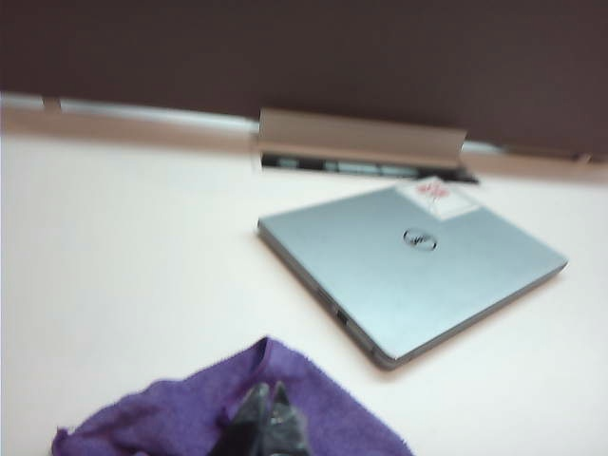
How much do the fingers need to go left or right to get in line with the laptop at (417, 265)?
12.3 centimeters right
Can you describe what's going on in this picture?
A closed laptop with a sticker on one corner rests on a pale tabletop, with a crumpled cloth lying nearby at the bottom of the view. Behind them, a panel with a dark slotted strip is set at the back of the table, in front of a dark upright surface. The picture is a little blurry, and a dark shape that may be part of the gripper shows at the bottom edge.
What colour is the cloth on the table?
Purple
